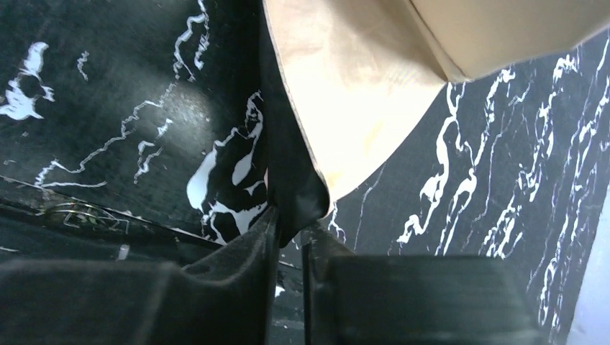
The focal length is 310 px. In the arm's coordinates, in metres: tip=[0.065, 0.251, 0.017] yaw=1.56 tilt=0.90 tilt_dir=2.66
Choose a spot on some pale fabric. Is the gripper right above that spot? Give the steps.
Pale fabric: at (371, 54)
Going straight down, the gripper lands at: (282, 209)
Offset right in the picture ≈ 0.052 m
Offset up in the picture ≈ 0.082 m
Picture right, in the arm's axes = (cos(yaw), sin(yaw)) = (cos(1.56), sin(1.56)) = (0.011, 1.000)
Picture up, in the arm's axes = (-sin(yaw), cos(yaw)) = (-1.000, 0.011)
Move = offset right * picture right + offset up * picture up = 0.052 * (0.011, 1.000) + 0.082 * (-1.000, 0.011) = (-0.081, 0.053) m
Target = tip + move = (0.065, 0.251) + (-0.081, 0.053) = (-0.016, 0.304) m
Distance to move = sqrt((-0.081)^2 + 0.053^2) = 0.097 m
Lined up (within 0.02 m)? 0.097 >= 0.02, so no
